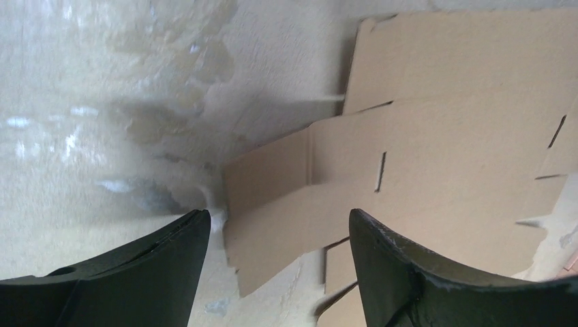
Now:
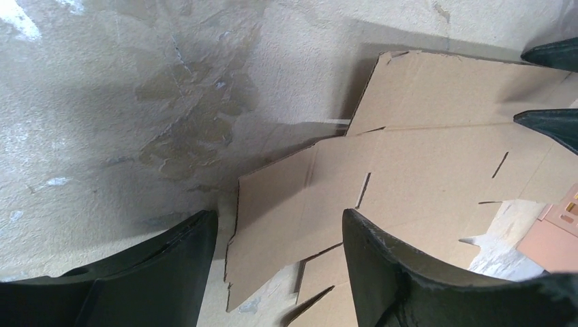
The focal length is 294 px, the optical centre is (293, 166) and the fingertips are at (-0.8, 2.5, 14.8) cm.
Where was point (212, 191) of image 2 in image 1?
[180, 162]
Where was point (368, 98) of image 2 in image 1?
[359, 71]
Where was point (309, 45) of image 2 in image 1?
[290, 20]
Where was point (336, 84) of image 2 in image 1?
[324, 58]
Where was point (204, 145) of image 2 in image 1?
[173, 110]
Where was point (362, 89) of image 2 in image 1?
[349, 62]
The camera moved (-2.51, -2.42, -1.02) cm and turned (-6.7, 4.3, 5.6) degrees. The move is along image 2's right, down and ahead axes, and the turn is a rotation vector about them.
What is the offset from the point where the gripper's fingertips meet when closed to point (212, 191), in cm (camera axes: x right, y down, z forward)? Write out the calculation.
Match in image 1: (180, 162)
Lens distortion: small
Corrected for the turn = (180, 162) rotated by (6.7, -4.3, -5.6) degrees = (152, 139)
Parallax in x = 152 - 212 = -60 px
Pixels from centre = 152 - 293 = -141 px
Depth = (focal length * move right - pixels from centre * move ahead) / parallax = (294 * (-2.51) - (-141) * (-1.02)) / (-60) = (-737.94 - 143.82) / (-60) = -881.76 / (-60) = 14.7 cm
Right of the camera = (x - centre x) * depth / focal length = (212 - 293) * 14.7 / 294 = -4.0 cm
Down from the camera = (y - centre y) * depth / focal length = (191 - 166) * 14.7 / 294 = 1.2 cm
From the fingertips = (right, down, depth) - fingertips = (-4.0, 1.2, 14.7) - (-0.8, 2.5, 14.8) = (-3.2, -1.3, -0.1) cm
Between the fingers? maybe
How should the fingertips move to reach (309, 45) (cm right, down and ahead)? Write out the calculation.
Match in image 1: (290, 20)
Lens distortion: small
Corrected for the turn = (290, 20) rotated by (6.7, -4.3, -5.6) degrees = (250, -24)
Parallax in y = -24 - 45 = -69 px
Pixels from centre = -24 - 166 = -190 px
Depth = (focal length * move down - pixels from centre * move ahead) / parallax = (294 * (-2.42) - (-190) * (-1.02)) / (-69) = (-711.48 - 193.8) / (-69) = -905.28 / (-69) = 13.1 cm
Right of the camera = (x - centre x) * depth / focal length = (309 - 293) * 13.1 / 294 = 0.7 cm
Down from the camera = (y - centre y) * depth / focal length = (45 - 166) * 13.1 / 294 = -5.4 cm
From the fingertips = (right, down, depth) - fingertips = (0.7, -5.4, 13.1) - (-0.8, 2.5, 14.8) = (1.5, -7.9, -1.7) cm
Between the fingers? no
